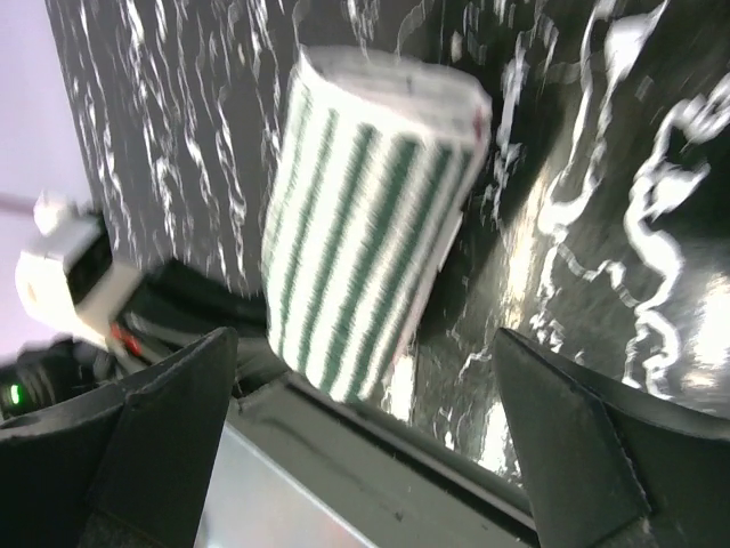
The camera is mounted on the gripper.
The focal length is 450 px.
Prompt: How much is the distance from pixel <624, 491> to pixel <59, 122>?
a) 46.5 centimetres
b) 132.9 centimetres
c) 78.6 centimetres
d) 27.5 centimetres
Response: c)

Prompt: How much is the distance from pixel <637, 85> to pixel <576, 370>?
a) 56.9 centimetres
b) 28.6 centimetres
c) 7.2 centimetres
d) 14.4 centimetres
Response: d)

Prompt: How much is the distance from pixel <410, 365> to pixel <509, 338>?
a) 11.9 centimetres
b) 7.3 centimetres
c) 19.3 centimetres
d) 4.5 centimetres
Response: c)

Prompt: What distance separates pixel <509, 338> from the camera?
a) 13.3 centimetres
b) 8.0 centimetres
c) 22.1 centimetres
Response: a)

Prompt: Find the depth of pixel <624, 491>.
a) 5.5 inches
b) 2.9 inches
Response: b)

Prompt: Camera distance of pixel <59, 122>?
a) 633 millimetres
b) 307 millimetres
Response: a)

